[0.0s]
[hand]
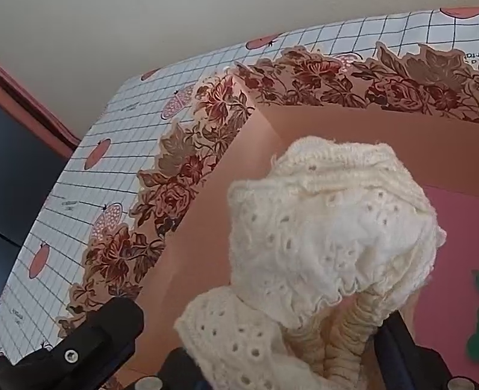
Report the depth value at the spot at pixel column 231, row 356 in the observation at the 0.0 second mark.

8.8 centimeters.

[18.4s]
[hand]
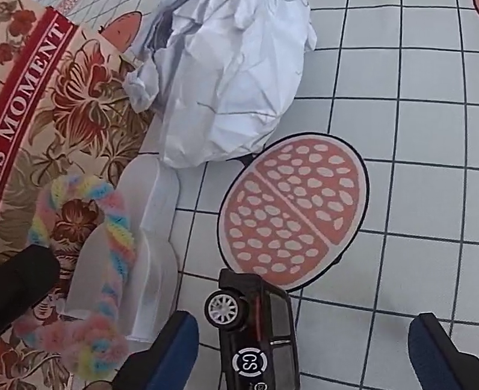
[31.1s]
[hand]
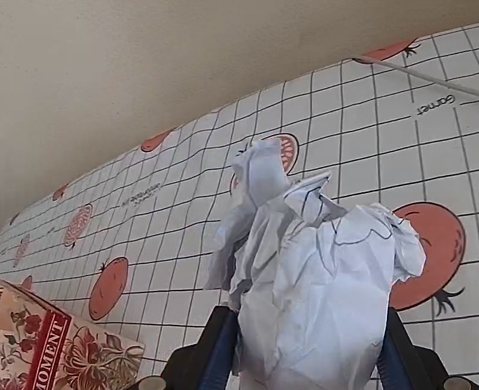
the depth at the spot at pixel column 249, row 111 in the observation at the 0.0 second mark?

27.8 centimeters.

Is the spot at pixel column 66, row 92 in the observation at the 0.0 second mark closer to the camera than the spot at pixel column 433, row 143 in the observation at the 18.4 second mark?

No.

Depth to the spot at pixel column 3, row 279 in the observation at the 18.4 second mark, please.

10.7 centimeters.

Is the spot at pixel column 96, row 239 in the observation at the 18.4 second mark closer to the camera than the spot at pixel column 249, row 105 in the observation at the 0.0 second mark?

Yes.

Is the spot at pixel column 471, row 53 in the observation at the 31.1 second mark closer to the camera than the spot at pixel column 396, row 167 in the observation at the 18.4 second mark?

No.

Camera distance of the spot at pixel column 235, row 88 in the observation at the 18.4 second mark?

12.2 centimeters.

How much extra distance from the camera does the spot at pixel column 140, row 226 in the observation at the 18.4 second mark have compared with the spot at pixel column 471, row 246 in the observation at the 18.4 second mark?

4.3 centimeters.

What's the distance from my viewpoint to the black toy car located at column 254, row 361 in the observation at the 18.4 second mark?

11.0 centimeters.

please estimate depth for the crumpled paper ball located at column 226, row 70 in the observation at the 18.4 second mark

12.0 centimeters.

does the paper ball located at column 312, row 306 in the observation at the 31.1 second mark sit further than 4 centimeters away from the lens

Yes.

